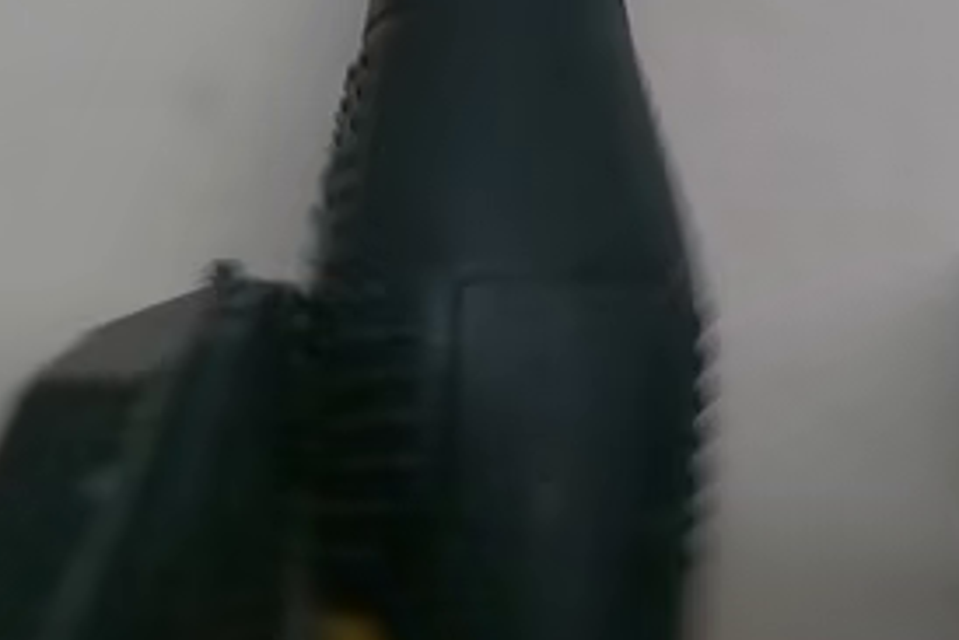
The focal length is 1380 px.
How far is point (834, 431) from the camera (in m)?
0.10
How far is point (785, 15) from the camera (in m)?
0.11
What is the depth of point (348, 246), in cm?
8.8
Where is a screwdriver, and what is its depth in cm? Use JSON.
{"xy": [502, 316], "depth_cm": 8.2}
